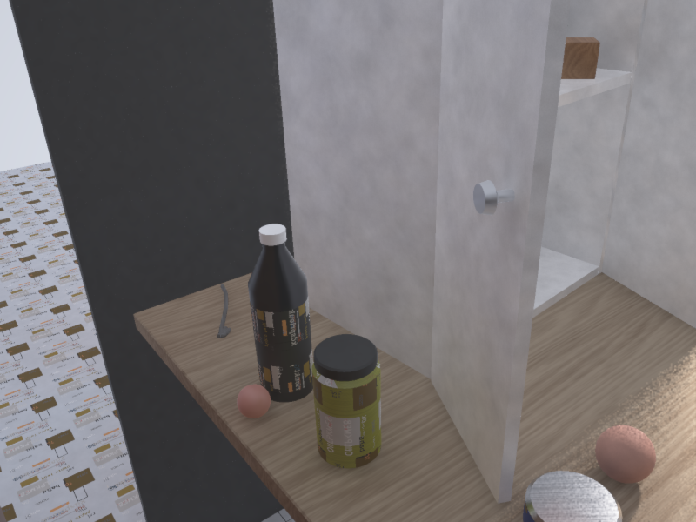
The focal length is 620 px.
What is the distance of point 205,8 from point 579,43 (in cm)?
67.3

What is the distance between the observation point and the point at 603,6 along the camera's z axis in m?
0.878

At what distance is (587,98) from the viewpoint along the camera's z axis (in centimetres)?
94.0

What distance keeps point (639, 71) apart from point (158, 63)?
2.622 ft

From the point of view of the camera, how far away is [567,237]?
1046mm

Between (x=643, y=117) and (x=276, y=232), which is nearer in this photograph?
(x=276, y=232)

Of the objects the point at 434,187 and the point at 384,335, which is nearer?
the point at 434,187

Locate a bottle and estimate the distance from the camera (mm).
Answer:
[281, 319], 711 mm

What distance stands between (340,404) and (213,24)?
831 mm

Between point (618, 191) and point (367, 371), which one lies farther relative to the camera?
point (618, 191)

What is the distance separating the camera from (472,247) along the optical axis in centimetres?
59.2

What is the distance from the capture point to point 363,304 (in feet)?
2.799

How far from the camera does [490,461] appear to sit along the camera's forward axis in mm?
619

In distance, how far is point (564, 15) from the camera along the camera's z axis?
1.346 feet

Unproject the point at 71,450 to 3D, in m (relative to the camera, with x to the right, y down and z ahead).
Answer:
(-0.892, 0.611, 2.000)

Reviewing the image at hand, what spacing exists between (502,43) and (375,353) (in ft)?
1.031

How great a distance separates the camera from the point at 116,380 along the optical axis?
129.6 centimetres

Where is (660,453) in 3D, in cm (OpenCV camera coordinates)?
(33.8, 20.8, 66.9)

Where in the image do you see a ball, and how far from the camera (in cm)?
(625, 454), 60.7 cm
